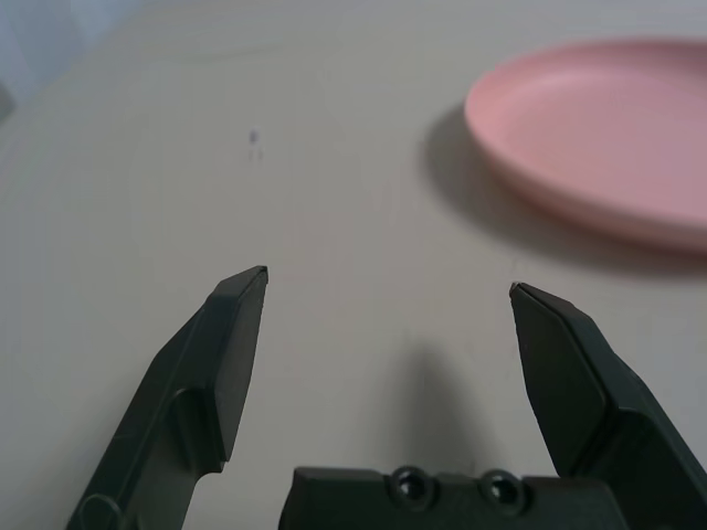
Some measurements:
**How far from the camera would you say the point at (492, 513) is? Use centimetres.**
roughly 6 cm

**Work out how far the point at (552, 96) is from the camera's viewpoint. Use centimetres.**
roughly 27 cm

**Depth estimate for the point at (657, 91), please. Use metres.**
roughly 0.26 m

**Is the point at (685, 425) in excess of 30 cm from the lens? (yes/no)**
no

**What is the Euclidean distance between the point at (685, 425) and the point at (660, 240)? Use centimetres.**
roughly 8 cm

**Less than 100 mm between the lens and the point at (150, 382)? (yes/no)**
yes

